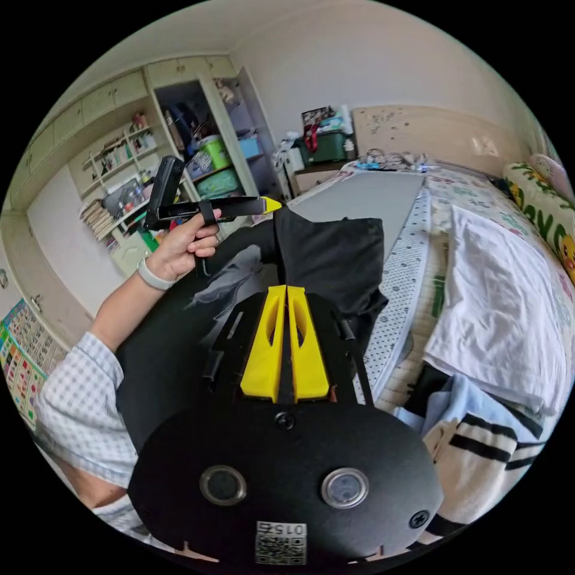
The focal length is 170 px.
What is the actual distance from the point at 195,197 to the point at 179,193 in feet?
0.72

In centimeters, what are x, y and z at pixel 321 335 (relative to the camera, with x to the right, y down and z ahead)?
(1.7, 2.1, 8.0)

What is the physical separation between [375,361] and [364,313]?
0.07 m

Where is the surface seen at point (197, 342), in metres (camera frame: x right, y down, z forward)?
(-0.170, 0.096, 0.285)

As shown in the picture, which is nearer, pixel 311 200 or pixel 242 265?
pixel 242 265

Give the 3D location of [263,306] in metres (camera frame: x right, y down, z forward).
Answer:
(-0.014, 0.009, 0.099)

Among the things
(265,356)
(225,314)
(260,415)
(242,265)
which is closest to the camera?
(260,415)

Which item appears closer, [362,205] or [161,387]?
[161,387]

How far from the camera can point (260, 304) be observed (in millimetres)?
100

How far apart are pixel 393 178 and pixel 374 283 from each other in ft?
3.42

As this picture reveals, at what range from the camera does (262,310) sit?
0.314 feet

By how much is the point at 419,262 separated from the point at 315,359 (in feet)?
1.14

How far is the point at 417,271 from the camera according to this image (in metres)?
0.27

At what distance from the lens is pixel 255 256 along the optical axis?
456mm

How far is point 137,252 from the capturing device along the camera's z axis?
4.928 feet

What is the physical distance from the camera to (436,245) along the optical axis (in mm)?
300

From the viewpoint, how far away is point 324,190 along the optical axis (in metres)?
0.83

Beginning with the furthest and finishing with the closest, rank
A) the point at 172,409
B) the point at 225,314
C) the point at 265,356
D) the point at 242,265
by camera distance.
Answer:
the point at 242,265 > the point at 225,314 > the point at 172,409 > the point at 265,356

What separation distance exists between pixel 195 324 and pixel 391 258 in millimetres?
435

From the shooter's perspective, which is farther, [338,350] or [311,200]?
[311,200]

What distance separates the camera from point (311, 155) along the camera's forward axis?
1.61m

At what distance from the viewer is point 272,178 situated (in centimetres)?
256.5

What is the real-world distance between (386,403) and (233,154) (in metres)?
2.72
